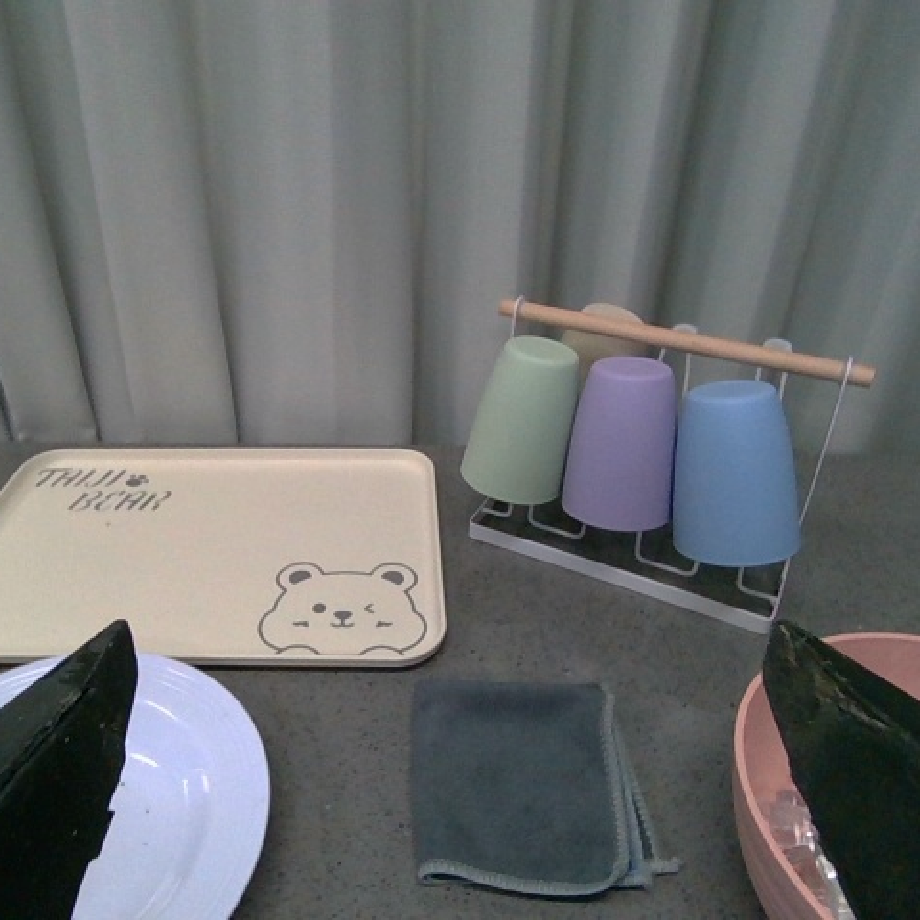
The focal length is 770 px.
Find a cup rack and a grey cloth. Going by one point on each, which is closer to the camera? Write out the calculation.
Cup rack: at (643, 564), depth ≈ 57.7 cm
Grey cloth: at (528, 804), depth ≈ 40.1 cm
Compare the depths: 40.1 < 57.7
Closer to the camera: grey cloth
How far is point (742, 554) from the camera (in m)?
0.48
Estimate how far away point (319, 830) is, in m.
0.40
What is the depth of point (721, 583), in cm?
55.5
